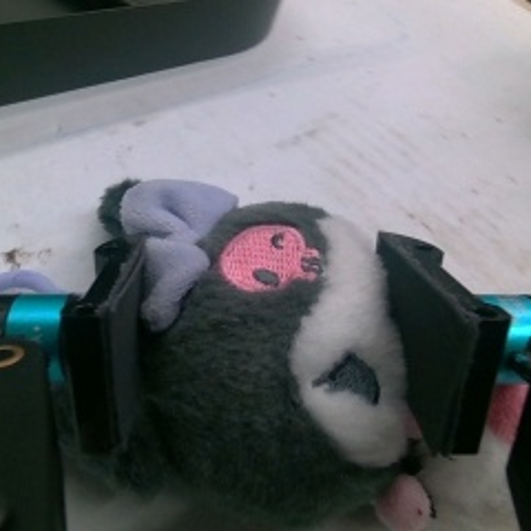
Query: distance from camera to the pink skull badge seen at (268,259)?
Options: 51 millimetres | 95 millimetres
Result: 95 millimetres
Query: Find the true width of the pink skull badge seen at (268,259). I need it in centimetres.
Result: 2.0 centimetres
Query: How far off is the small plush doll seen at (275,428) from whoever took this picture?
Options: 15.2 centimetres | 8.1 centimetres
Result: 8.1 centimetres
